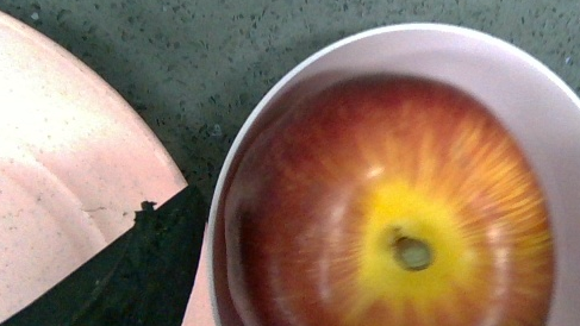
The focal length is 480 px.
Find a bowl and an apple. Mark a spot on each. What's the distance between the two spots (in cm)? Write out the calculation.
Bowl: at (560, 136), depth ~ 13.3 cm
Apple: at (387, 223), depth ~ 9.2 cm
Offset across the image ~ 5.3 cm
Depth offset = 13.3 - 9.2 = 4.1 cm
Straight-line distance = sqrt(offset across the image**2 + depth offset**2) = sqrt(5.3**2 + 4.1**2) = 6.7 cm
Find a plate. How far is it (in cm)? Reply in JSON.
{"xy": [69, 162], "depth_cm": 13.8}
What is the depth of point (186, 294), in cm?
8.9
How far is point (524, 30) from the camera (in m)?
0.19
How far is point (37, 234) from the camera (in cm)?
13.6
